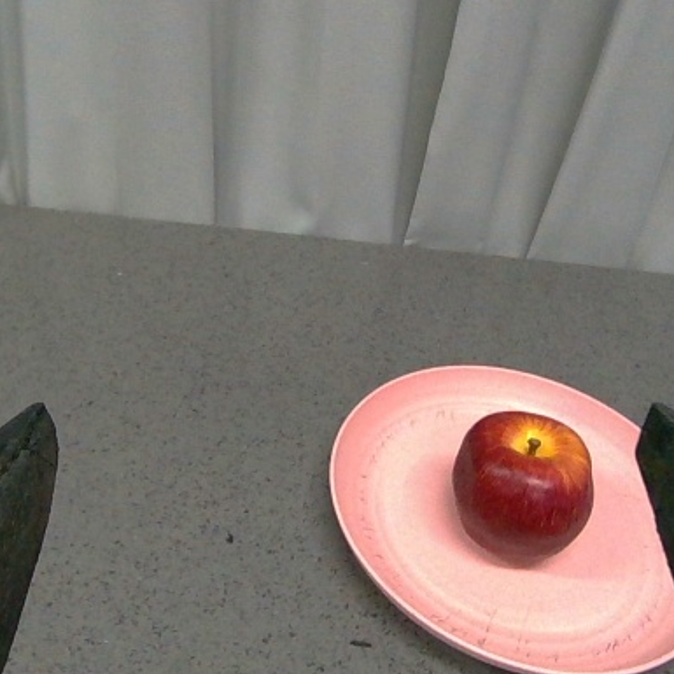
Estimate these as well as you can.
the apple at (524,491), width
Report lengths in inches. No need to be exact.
3 inches
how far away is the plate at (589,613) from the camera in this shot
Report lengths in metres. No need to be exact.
0.38 metres
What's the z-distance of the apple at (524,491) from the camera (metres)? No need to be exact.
0.37 metres
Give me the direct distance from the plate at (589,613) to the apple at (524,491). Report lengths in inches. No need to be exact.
3 inches
